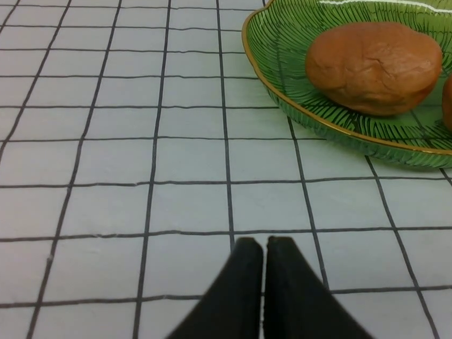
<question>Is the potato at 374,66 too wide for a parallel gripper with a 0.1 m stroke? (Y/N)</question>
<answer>N</answer>
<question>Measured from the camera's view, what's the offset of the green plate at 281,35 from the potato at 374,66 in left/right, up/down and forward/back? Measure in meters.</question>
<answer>left 0.056 m, up 0.046 m, forward 0.105 m</answer>
